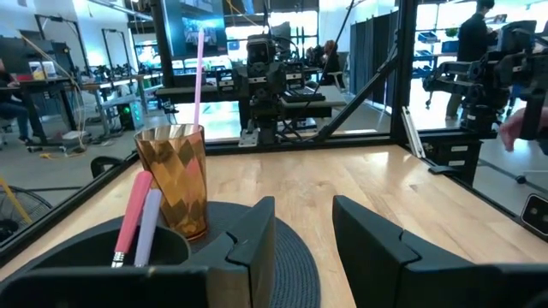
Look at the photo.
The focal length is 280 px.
Current distance from fingertips to the straw at (x=197, y=106)?
The gap from the gripper tips to the straw at (x=197, y=106) is around 0.317 metres.

Current distance from fingertips to the amber cup?
The gap from the gripper tips to the amber cup is around 0.271 metres.

